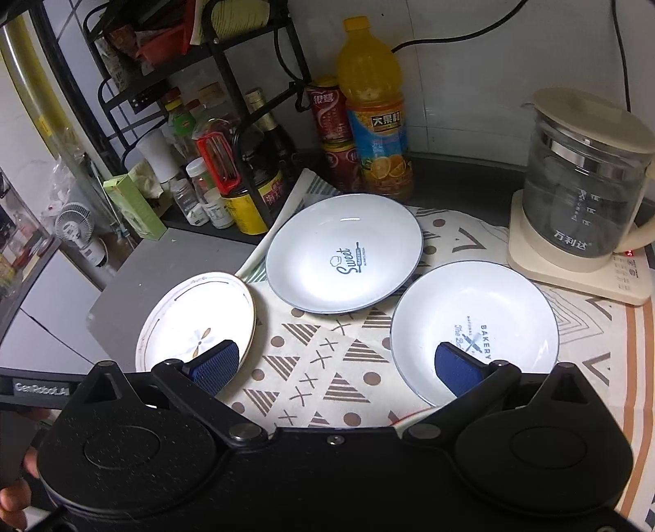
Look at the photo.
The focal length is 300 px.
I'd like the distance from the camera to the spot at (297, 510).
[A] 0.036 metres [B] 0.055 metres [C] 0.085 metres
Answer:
A
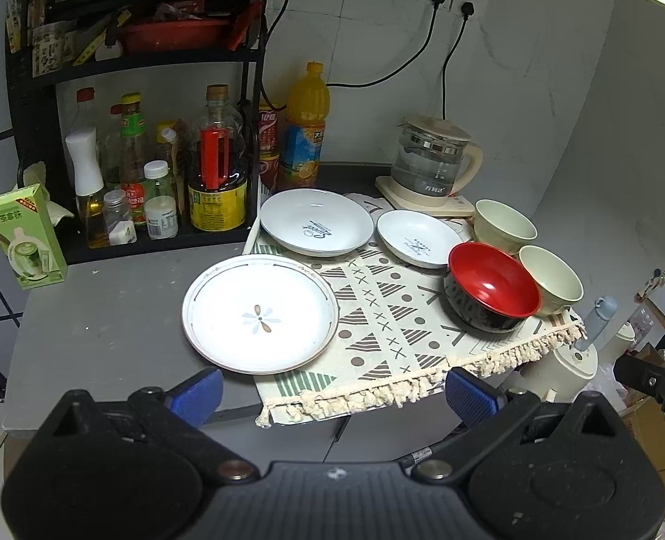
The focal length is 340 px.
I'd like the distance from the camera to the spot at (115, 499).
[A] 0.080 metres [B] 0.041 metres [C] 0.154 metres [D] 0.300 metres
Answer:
B
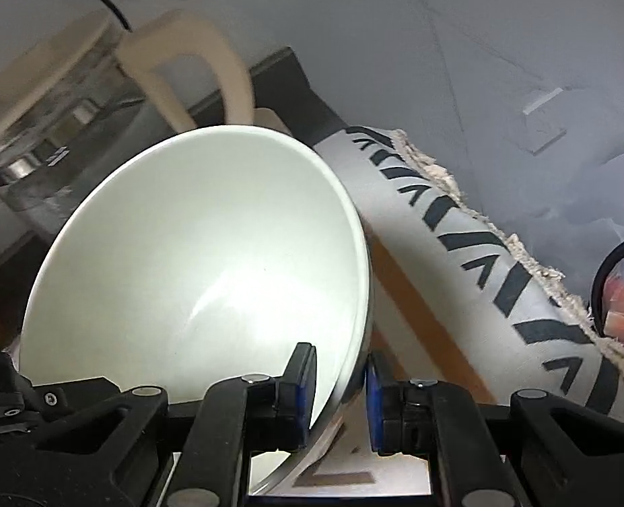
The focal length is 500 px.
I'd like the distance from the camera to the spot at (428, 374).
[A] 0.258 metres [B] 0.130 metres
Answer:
A
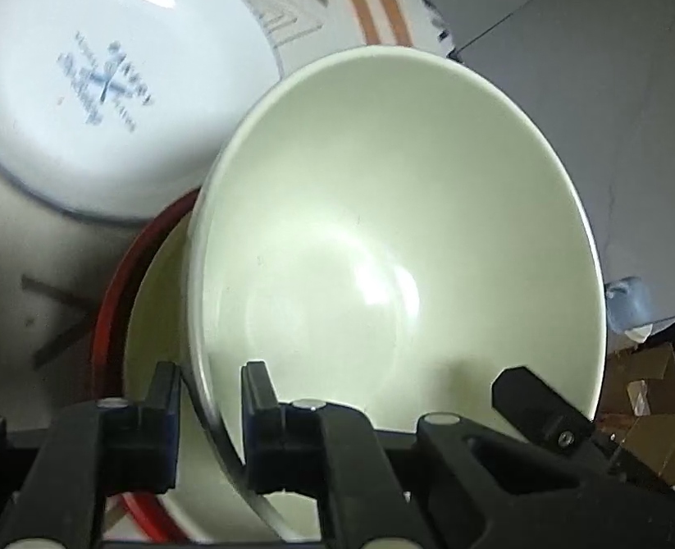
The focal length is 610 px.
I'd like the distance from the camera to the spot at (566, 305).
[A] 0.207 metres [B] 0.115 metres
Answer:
A
